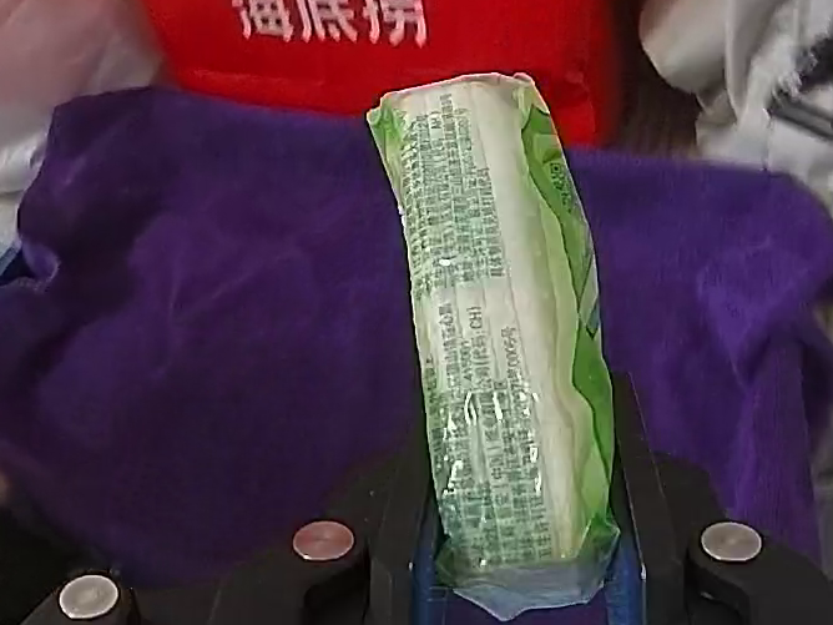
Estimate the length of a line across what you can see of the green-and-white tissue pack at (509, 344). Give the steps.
Physical span ≈ 2.4 cm
Edge pixels: (417, 359), (599, 330)
Span in pixels = √((599 − 417)² + (359 − 330)²) = 184 px
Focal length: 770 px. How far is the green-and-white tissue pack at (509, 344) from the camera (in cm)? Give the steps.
Distance = focal length × physical span ÷ span in pixels = 770 × 2.4 ÷ 184 = 10.0 cm
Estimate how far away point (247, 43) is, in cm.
33.5
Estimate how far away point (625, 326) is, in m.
0.287
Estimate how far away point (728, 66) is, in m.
0.297
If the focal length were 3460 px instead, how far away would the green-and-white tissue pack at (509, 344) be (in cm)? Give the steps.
Distance = focal length × physical span ÷ span in pixels = 3460 × 2.4 ÷ 184 = 45.1 cm
